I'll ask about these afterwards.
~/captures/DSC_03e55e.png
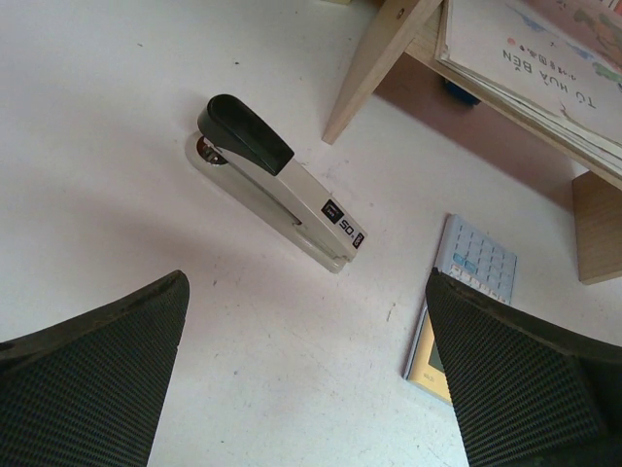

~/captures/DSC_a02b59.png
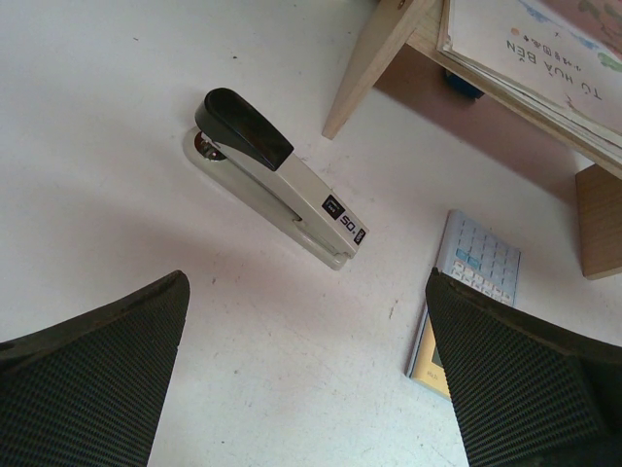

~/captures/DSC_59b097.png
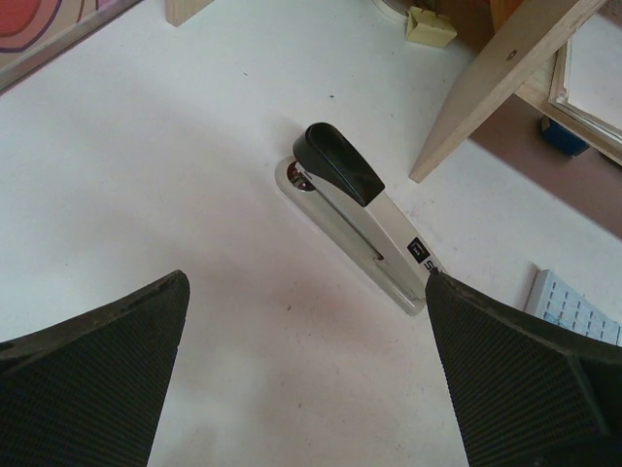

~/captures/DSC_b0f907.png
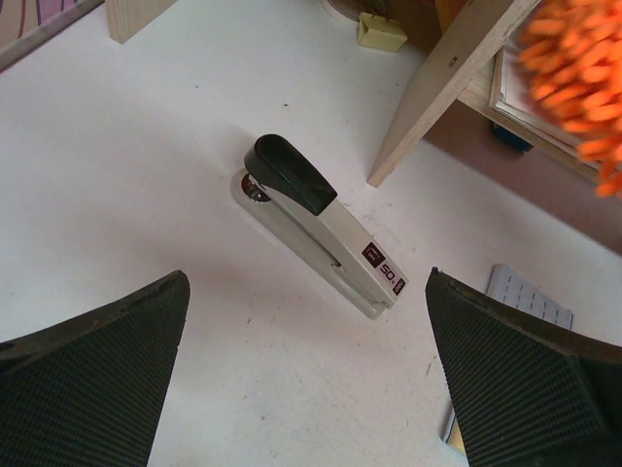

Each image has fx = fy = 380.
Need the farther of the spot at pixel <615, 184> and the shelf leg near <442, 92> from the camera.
My answer is the shelf leg near <442, 92>.
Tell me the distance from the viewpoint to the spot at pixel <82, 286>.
Looks like 9.0 in.
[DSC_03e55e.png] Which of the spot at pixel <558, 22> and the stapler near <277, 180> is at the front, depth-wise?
The stapler near <277, 180>.
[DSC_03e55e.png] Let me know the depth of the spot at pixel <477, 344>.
Roughly 3.9 in.
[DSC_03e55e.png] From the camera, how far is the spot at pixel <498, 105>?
About 10.3 in.
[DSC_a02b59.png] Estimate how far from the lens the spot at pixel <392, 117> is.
15.1 in.
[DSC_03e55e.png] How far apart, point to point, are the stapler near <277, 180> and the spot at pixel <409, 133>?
My estimate is 7.8 in.
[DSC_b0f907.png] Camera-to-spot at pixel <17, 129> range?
Roughly 10.2 in from the viewpoint.
